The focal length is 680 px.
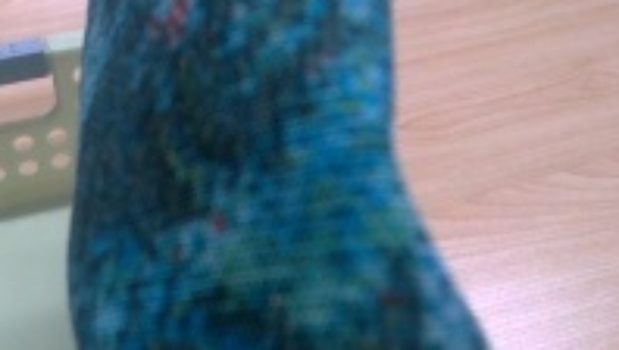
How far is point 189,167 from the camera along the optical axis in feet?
0.213

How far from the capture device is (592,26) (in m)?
0.479

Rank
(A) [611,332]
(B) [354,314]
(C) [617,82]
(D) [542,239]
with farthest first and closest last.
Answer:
(C) [617,82]
(D) [542,239]
(A) [611,332]
(B) [354,314]

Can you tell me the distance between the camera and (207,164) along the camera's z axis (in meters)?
0.064

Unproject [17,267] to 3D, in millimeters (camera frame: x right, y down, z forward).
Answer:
(-129, 41, 282)

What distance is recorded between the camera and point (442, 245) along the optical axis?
339mm

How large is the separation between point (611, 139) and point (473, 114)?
0.249ft

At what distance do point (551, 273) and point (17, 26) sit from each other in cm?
32.0

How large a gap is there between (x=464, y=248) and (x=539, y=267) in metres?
0.035

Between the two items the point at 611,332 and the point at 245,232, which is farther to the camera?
the point at 611,332

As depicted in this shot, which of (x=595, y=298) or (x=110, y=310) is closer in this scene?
(x=110, y=310)

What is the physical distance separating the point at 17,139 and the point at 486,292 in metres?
0.222

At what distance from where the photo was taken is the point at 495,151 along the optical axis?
388 millimetres

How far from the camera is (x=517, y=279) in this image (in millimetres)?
333

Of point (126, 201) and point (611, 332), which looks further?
point (611, 332)

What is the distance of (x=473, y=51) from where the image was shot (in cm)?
44.2

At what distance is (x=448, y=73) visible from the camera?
1.392 feet

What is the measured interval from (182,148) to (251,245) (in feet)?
0.042

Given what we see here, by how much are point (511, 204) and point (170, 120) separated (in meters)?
0.318

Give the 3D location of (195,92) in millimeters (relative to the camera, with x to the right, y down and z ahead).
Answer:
(-11, -8, 67)

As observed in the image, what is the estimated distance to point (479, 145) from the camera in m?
0.388

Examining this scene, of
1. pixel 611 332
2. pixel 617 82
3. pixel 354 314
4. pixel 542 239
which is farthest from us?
pixel 617 82

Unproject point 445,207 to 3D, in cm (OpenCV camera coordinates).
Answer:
(6.6, 1.7, 35.5)
